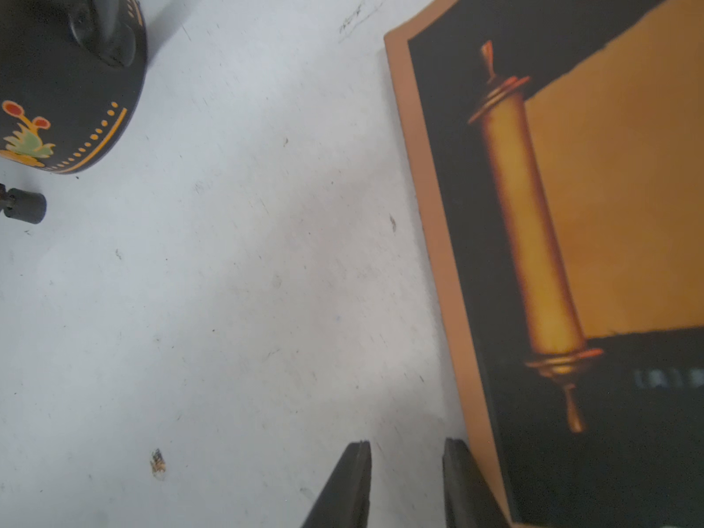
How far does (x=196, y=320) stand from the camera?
149mm

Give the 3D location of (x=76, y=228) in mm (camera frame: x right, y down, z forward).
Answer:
(-158, -19, 185)

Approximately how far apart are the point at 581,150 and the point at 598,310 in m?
0.042

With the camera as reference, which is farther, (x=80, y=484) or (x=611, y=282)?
(x=80, y=484)

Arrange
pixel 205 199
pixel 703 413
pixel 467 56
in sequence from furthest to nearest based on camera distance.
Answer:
pixel 205 199, pixel 467 56, pixel 703 413

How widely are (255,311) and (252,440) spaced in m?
0.052

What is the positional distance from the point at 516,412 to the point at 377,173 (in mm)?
90

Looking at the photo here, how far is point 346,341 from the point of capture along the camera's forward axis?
11.7 cm

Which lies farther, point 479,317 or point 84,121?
point 84,121

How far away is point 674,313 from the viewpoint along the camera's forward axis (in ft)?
0.218

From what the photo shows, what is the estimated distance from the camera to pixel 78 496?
0.537 feet

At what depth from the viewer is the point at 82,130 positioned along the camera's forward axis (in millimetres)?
158

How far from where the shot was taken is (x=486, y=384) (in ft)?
0.286

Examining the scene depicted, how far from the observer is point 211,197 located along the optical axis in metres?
0.152

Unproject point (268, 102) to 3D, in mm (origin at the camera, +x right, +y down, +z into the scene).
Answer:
(-38, -70, 143)

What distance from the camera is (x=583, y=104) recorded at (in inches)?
3.16

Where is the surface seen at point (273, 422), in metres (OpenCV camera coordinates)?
(-0.033, 0.064, 0.127)

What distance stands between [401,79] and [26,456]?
274mm

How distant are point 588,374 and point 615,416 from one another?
0.012m

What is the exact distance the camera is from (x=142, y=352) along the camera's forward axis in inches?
6.29

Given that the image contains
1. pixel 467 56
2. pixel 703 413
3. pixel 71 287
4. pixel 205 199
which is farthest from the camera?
pixel 71 287

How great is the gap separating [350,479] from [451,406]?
4.4cm

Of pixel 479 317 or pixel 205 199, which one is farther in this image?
pixel 205 199
